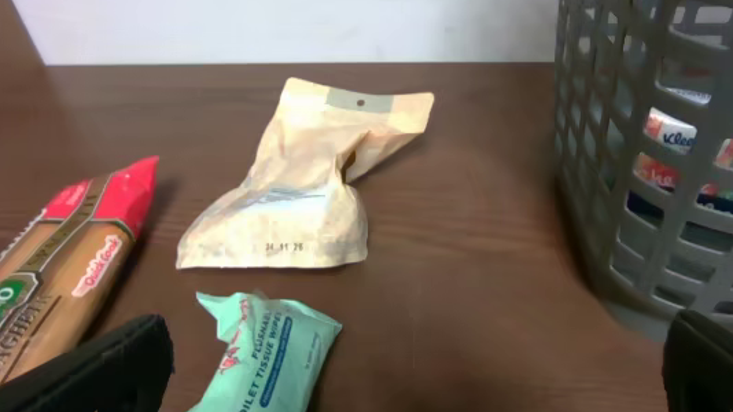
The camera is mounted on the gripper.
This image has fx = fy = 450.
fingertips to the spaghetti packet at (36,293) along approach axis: 13.5 cm.
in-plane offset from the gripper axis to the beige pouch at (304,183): Left: 5.9 cm, then down: 7.5 cm.
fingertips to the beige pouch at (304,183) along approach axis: 23.1 cm.
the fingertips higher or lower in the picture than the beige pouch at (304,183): Lower.
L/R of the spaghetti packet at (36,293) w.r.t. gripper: Left.
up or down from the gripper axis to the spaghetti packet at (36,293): Down.
